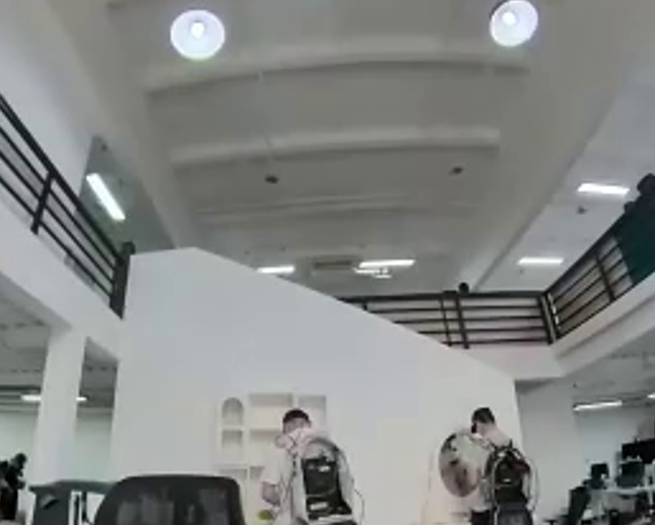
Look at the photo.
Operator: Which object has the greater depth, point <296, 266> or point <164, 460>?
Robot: point <296, 266>
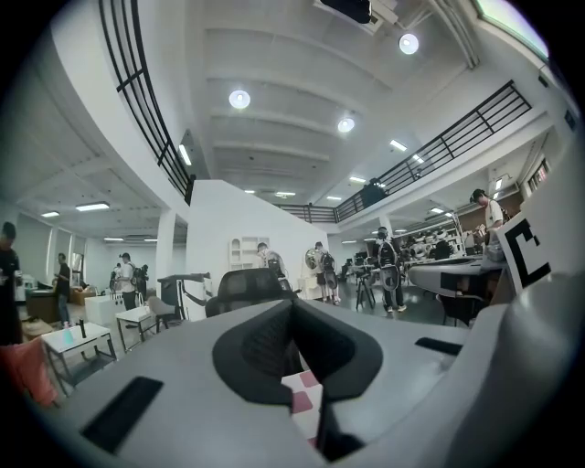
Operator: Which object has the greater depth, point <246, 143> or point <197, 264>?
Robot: point <246, 143>
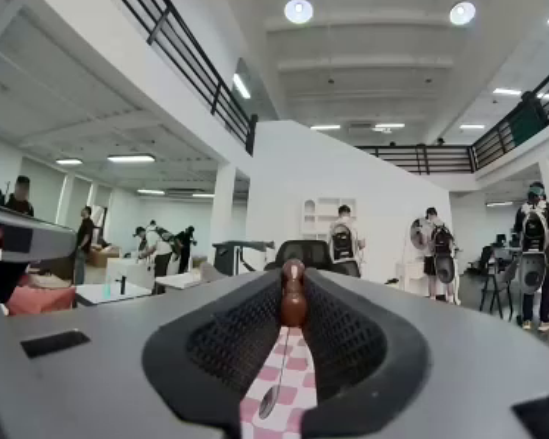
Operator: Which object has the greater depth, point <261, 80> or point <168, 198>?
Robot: point <168, 198>
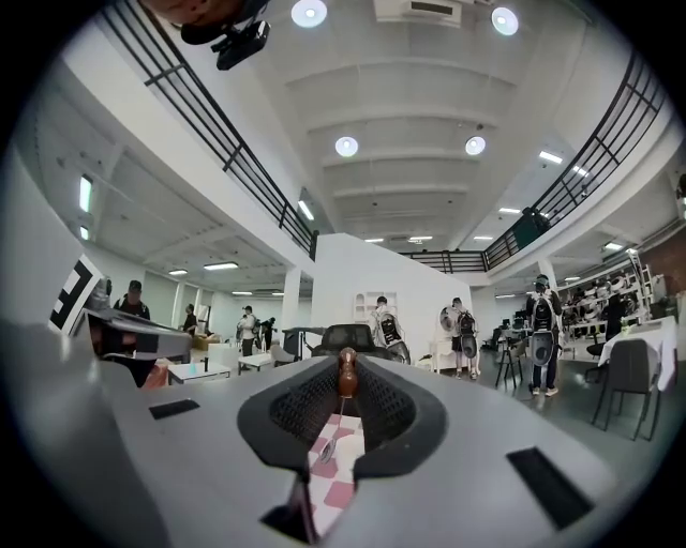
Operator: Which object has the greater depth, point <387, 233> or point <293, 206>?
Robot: point <387, 233>
